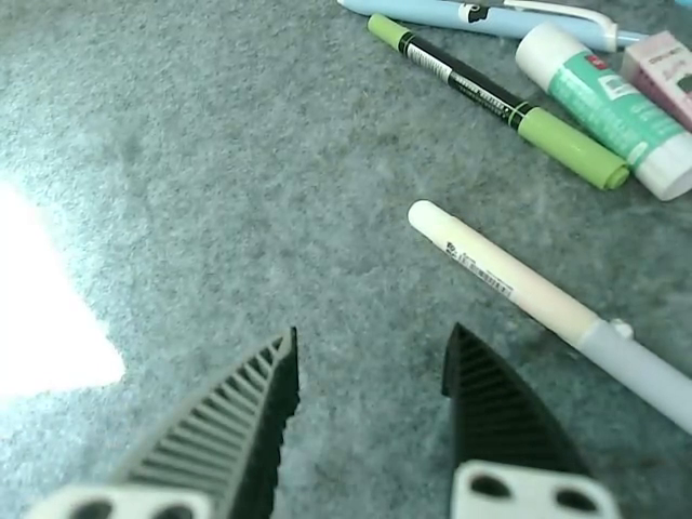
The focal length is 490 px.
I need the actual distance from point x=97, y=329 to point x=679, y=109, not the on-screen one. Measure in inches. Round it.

9 in.

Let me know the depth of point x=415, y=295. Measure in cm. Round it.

17 cm.

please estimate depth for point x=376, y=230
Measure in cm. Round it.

18 cm.

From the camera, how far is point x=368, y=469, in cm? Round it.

15 cm.

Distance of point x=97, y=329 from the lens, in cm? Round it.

21 cm.

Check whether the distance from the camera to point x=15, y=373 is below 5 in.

Nope.

